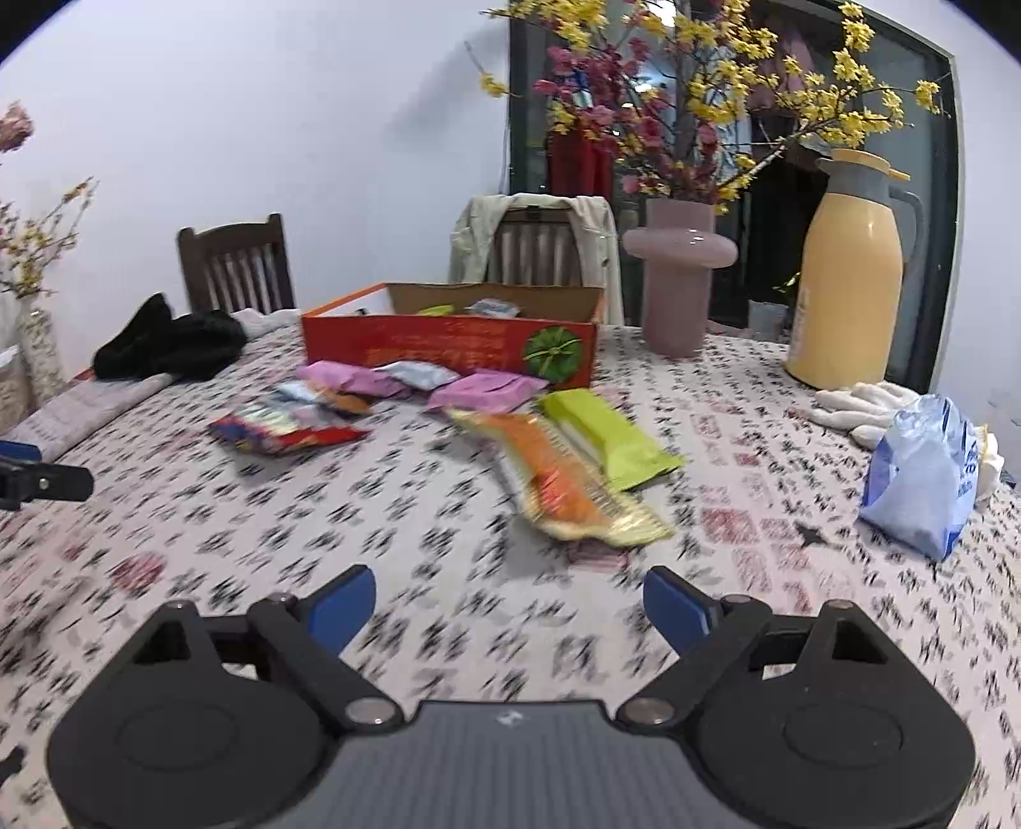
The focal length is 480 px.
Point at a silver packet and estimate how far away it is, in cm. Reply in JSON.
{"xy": [418, 374], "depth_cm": 41.6}
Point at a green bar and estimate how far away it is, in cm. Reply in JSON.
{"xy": [607, 437], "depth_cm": 32.4}
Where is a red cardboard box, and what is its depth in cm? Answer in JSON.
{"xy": [447, 348], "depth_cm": 45.4}
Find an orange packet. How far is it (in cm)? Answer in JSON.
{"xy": [562, 491], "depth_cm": 26.1}
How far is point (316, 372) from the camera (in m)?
0.384
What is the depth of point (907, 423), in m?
0.290
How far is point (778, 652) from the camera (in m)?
0.081
